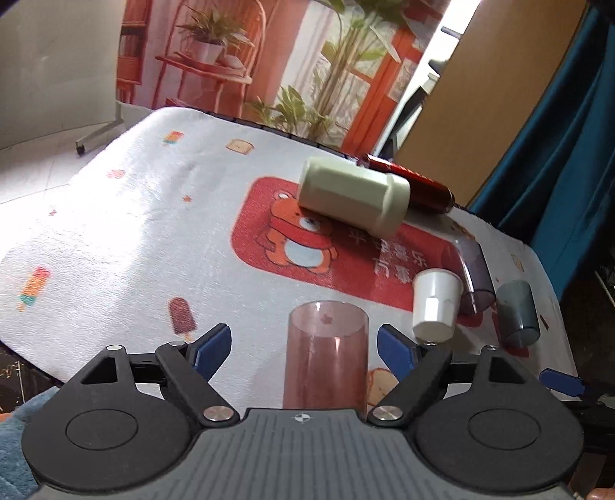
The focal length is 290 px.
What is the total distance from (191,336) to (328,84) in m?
0.85

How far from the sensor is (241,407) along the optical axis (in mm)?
201

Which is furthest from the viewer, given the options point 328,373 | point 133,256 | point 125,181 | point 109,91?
point 109,91

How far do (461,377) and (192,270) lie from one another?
0.802ft

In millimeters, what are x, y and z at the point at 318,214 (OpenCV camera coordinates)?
(19, -65, 385)

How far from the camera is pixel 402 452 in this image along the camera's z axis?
0.05 meters

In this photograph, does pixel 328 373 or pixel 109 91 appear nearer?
pixel 328 373

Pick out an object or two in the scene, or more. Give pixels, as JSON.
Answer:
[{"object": "clear pink cup", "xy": [326, 358]}]

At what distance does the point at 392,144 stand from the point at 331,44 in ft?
2.09

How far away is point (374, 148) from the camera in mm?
889

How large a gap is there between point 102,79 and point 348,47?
1235mm

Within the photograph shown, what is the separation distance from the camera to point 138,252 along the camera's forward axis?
0.834ft

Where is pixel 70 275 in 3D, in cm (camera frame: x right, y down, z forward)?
(-22.3, 1.3, 20.8)

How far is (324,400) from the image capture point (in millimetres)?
128

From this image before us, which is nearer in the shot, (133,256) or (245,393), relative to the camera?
(245,393)

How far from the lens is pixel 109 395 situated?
58 millimetres

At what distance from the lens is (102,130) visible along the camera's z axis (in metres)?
1.05

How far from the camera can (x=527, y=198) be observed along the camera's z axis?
1.808 feet
